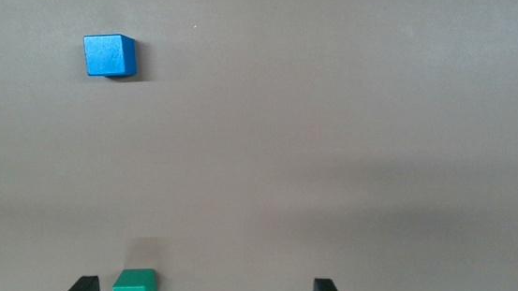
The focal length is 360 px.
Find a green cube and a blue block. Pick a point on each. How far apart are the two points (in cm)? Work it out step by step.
Green cube: pixel (135, 289), depth ≈ 52.0 cm
Blue block: pixel (111, 55), depth ≈ 44.8 cm
Difference across the image ≈ 31.7 cm
Depth difference = 52.0 − 44.8 = 7.2 cm
Distance = √(difference across the image² + depth difference²) = √(31.7² + 7.2²) = 32.5 cm
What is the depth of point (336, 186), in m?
0.53
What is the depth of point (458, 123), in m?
0.51
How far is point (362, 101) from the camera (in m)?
0.50
